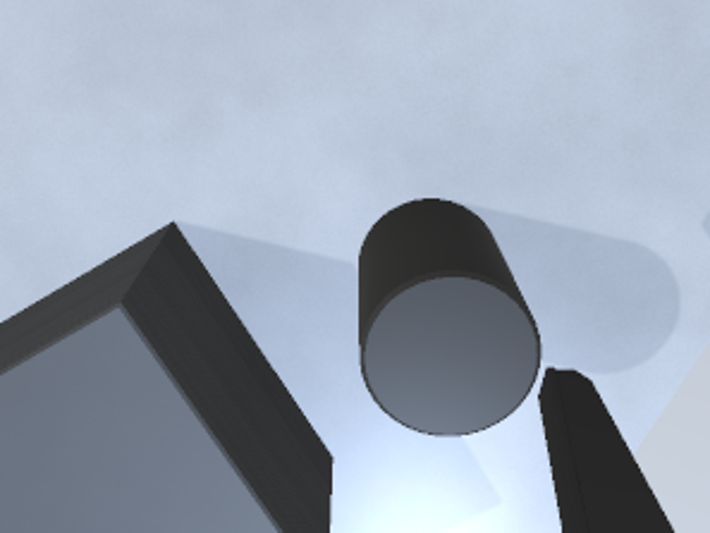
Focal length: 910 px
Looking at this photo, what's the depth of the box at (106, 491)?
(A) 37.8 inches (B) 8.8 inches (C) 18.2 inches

B

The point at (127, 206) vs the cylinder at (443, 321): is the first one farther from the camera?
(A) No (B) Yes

B

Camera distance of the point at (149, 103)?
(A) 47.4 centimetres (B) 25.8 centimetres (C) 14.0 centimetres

B

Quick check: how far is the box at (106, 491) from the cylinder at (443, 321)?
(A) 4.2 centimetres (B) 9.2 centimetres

B

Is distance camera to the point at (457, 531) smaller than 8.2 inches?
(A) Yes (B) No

B

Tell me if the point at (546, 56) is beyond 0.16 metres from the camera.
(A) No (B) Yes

B

